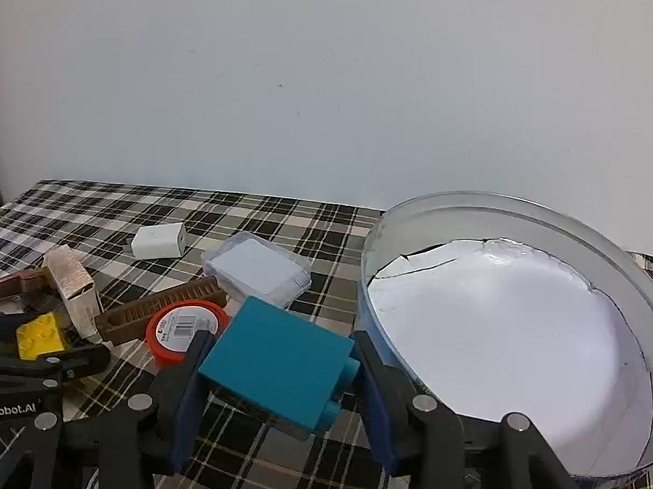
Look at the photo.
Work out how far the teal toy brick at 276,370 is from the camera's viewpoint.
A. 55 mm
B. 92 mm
B.
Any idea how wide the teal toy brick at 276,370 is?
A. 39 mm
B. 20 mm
A.
